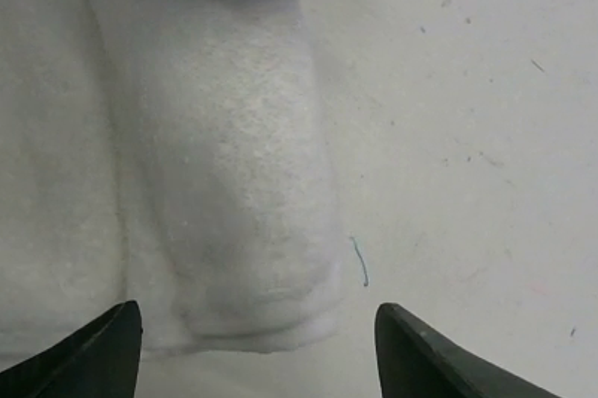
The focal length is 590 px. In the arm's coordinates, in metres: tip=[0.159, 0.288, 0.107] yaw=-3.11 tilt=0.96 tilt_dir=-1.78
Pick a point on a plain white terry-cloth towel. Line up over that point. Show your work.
Plain white terry-cloth towel: at (43, 122)
Where the gripper would land: (210, 307)
Offset right in the image ~ -0.054 m
Offset up in the image ~ 0.063 m
Image right, in the arm's axes = (cos(yaw), sin(yaw)) = (cos(-3.11), sin(-3.11)) = (-1.000, -0.032)
Image up, in the arm's axes = (-sin(yaw), cos(yaw)) = (0.032, -1.000)
Move = offset right * image right + offset up * image up = -0.054 * (-1.000, -0.032) + 0.063 * (0.032, -1.000) = (0.056, -0.061) m
Goal = tip + move = (0.159, 0.288) + (0.056, -0.061) = (0.215, 0.227) m
Distance to move = sqrt(0.056**2 + (-0.061)**2) = 0.083 m
Lined up before the move (within 0.02 m)? 0.083 >= 0.02, so no
